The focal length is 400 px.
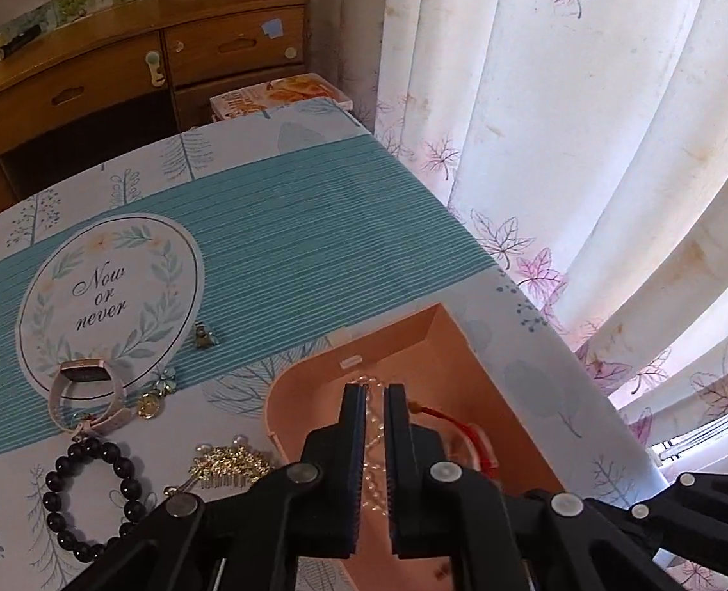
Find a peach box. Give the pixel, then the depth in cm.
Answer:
(454, 359), 25.8 cm

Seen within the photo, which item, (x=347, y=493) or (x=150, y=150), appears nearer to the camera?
(x=347, y=493)

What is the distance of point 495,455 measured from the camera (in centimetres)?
23.4

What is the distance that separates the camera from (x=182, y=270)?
313 mm

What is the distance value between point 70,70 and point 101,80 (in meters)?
0.087

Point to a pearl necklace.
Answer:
[371, 462]

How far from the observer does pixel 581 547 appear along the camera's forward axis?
0.046 metres

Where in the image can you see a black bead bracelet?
(89, 500)

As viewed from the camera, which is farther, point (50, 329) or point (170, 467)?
point (50, 329)

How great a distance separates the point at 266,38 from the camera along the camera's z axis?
75.2cm

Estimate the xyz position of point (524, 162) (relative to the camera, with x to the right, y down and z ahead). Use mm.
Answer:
(188, -157, 416)

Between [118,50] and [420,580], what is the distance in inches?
39.08

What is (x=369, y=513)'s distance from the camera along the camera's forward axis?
8.37 inches

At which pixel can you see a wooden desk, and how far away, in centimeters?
(98,71), 61.4 centimeters

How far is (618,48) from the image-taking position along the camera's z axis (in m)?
0.246

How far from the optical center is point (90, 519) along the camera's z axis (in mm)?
187

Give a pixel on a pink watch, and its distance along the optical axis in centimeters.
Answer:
(86,391), 24.0 centimeters

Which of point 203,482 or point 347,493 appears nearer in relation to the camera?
point 347,493

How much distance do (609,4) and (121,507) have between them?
0.555 meters

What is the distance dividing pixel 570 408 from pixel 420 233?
202 mm

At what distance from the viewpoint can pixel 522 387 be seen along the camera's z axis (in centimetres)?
27.1

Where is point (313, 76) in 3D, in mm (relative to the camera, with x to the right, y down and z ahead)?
(-114, -480, 763)

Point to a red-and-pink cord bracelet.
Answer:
[470, 436]
